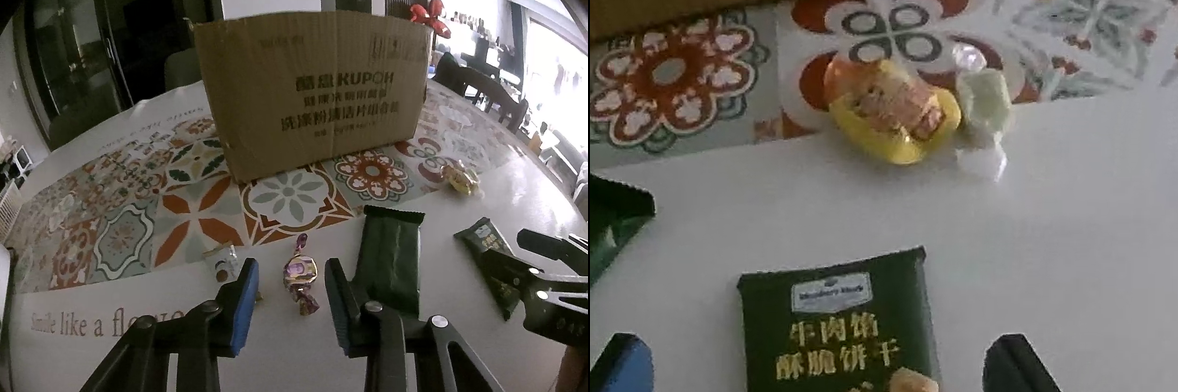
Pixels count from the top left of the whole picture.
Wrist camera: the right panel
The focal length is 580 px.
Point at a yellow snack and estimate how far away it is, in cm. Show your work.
Location: (890, 111)
Edge pixels: (826, 79), (945, 142)
Apparent size = √((945 − 826)² + (142 − 79)²) = 135 px
Physical size ≈ 4.4 cm
Depth = focal length × physical size / apparent size = 580 × 4.4 / 135 = 18.9 cm
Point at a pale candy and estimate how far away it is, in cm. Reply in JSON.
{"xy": [984, 111], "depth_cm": 17.8}
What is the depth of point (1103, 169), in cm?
17.0
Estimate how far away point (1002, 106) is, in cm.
17.9
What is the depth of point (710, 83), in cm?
21.9
